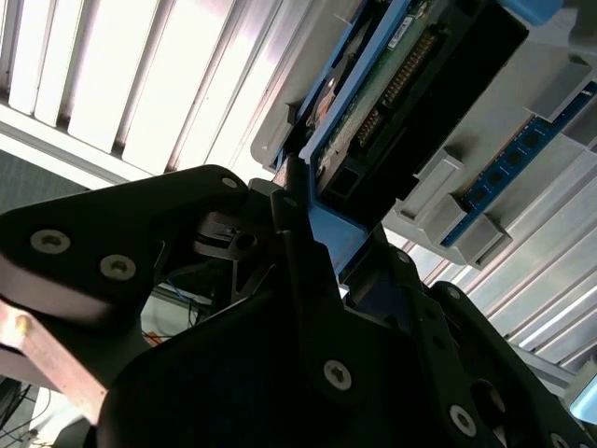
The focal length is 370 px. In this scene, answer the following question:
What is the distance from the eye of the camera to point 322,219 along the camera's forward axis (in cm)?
12.3

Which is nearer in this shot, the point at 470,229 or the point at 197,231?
the point at 197,231

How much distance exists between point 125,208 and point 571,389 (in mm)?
466

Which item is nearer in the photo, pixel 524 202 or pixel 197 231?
pixel 197 231

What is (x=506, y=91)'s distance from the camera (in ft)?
0.781

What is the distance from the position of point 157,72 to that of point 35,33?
7.5 cm

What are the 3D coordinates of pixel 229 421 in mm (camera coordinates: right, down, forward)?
(-10, 30, 56)

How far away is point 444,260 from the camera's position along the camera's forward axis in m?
0.320

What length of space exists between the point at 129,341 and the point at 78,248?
1.9cm

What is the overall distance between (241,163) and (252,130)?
1.08 inches

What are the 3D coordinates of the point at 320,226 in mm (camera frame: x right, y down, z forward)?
(8, 1, 124)

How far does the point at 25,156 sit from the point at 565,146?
0.392 metres

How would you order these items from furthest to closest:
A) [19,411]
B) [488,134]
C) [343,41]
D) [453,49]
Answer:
[19,411], [488,134], [343,41], [453,49]

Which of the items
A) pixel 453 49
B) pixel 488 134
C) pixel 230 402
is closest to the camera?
pixel 230 402

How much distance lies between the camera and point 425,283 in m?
0.334

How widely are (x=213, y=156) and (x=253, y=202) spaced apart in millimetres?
171

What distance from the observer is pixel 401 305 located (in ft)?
0.320

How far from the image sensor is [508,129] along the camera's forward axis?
251 mm

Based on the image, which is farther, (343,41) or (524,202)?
(524,202)

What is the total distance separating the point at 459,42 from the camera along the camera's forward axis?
0.093 metres

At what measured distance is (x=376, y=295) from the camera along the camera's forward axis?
11.5 cm

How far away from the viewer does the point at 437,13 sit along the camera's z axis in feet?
0.305

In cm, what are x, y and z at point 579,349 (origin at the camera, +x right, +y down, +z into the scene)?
(29.1, 13.1, 37.6)
